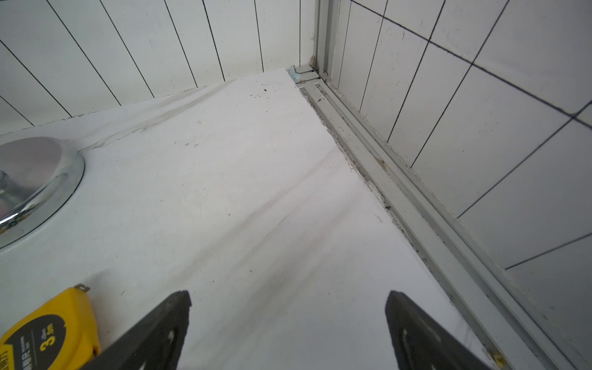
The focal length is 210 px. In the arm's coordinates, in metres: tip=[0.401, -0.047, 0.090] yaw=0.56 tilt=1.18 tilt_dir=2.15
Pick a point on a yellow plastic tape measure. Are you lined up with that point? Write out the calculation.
Yellow plastic tape measure: at (52, 341)
Spot straight below the gripper: (292, 331)
Gap right in the image ≈ -0.159 m
Gap up in the image ≈ -0.009 m
Image right, in the arm's axes = (cos(yaw), sin(yaw)) = (cos(0.56), sin(0.56)) = (0.847, 0.531)
Image up, in the arm's axes = (-sin(yaw), cos(yaw)) = (-0.531, 0.847)
Move = gap right × image right + gap up × image up = -0.159 × (0.847, 0.531) + (-0.009) × (-0.531, 0.847) = (-0.130, -0.092) m
Goal = tip + move = (0.401, -0.047) + (-0.130, -0.092) = (0.271, -0.139) m
Distance to move = √((-0.130)² + (-0.092)²) = 0.159 m
Lined up (within 0.02 m)? 0.159 ≥ 0.02, so no
